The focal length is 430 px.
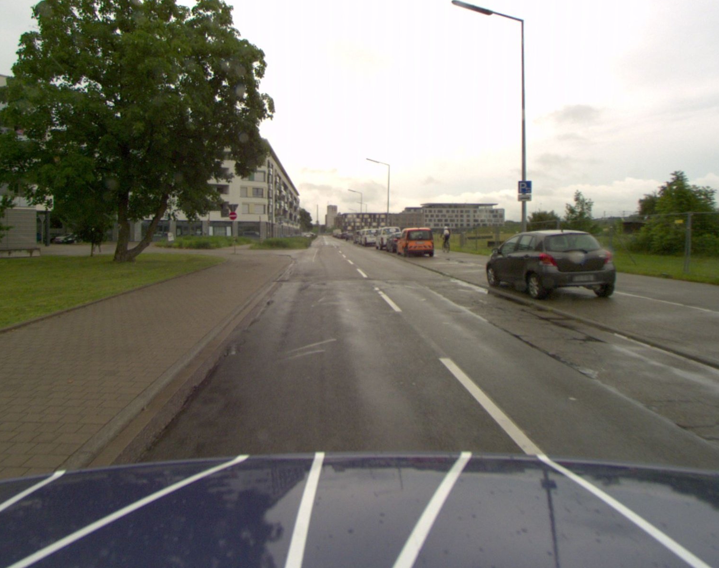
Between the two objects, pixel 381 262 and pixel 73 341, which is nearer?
pixel 73 341

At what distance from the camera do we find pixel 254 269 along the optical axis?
59.1 ft

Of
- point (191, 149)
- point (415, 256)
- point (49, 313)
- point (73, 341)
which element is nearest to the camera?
point (73, 341)

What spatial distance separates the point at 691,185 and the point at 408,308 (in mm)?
22716

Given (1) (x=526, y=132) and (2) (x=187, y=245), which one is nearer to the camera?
(1) (x=526, y=132)

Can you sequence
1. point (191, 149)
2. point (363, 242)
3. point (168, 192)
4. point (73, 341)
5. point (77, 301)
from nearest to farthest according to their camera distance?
point (73, 341) → point (77, 301) → point (191, 149) → point (168, 192) → point (363, 242)

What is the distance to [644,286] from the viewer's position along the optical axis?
1257 centimetres

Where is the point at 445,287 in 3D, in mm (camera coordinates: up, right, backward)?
(-49, 2450, -13186)

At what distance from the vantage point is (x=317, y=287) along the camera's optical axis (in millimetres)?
12661

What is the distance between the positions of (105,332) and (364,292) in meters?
6.63

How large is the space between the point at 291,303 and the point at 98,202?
12320mm

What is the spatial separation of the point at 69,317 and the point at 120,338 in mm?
1994

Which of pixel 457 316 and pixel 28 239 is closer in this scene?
pixel 457 316

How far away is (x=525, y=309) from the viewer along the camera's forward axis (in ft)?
32.7

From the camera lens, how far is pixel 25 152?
14342 mm

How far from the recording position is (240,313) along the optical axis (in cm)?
882

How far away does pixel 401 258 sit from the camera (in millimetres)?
26235

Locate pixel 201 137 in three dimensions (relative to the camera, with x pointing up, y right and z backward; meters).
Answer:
(6.76, -7.38, -18.82)

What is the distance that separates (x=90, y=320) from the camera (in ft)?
24.9

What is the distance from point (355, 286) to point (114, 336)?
742 cm

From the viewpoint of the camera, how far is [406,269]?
19.3 meters

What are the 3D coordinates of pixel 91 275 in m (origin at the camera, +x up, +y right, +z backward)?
(0.28, -9.10, -13.88)

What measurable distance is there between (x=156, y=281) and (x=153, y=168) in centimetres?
591
